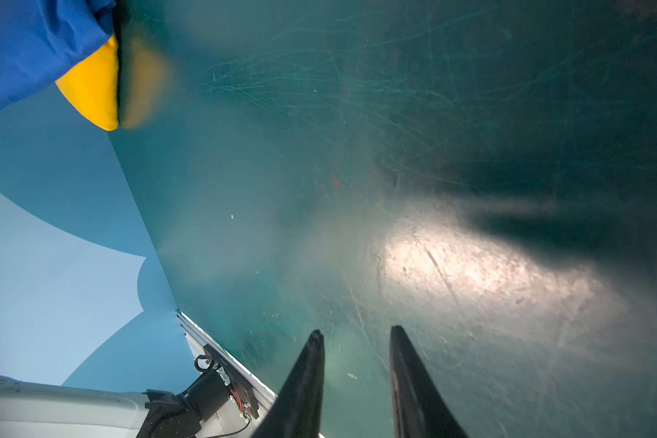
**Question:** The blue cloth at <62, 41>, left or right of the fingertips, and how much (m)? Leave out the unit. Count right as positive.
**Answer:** -0.32

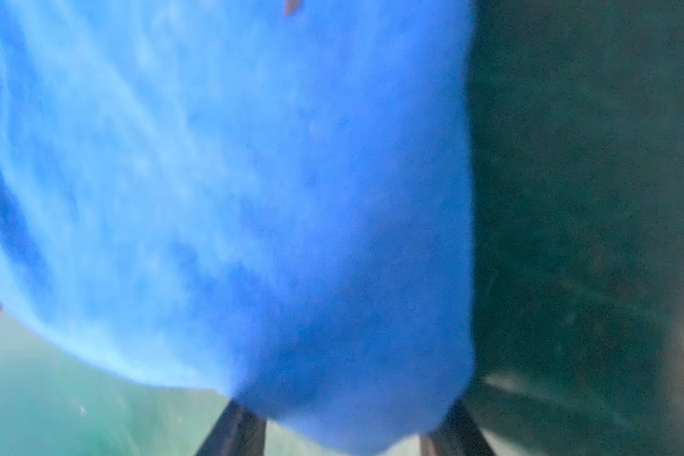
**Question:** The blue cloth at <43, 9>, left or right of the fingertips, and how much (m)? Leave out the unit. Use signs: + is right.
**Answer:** -0.06

